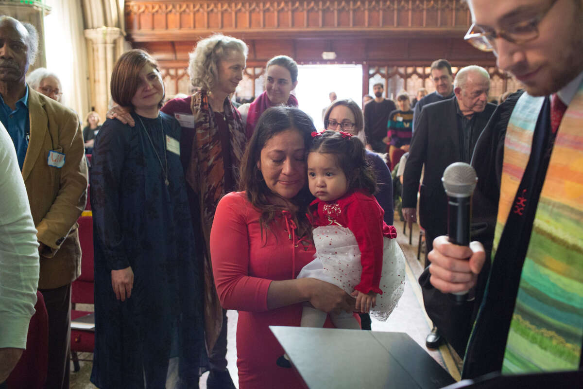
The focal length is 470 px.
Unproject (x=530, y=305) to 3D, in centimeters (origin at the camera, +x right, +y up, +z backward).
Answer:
(43, -20, -84)

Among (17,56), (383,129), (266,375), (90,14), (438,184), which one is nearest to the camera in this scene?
(266,375)

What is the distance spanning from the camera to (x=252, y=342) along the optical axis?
1.57 metres

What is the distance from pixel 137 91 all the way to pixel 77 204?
629 millimetres

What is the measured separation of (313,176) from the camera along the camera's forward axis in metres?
1.64

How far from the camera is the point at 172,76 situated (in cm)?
1149

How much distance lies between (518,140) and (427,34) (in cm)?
1054

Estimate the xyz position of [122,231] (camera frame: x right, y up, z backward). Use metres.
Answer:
(-0.81, -0.18, -2.26)

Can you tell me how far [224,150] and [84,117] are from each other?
925 cm

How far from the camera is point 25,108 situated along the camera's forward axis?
7.01 ft

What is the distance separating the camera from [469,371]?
0.94 meters

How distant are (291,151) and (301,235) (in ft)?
0.98

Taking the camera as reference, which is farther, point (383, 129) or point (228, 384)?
point (383, 129)

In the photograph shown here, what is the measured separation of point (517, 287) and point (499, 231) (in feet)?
0.37

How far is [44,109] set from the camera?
2.18 metres

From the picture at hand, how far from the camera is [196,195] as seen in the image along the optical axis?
2.69 meters

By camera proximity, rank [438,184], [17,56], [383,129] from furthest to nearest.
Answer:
1. [383,129]
2. [438,184]
3. [17,56]

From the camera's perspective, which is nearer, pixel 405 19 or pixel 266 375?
pixel 266 375

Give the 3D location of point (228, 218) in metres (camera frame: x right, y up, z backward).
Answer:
(-0.21, -0.08, -1.60)

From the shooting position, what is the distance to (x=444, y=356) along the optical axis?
326 centimetres

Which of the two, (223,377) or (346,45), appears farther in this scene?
(346,45)

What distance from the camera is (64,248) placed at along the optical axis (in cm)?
218

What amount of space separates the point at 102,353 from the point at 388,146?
24.8 feet
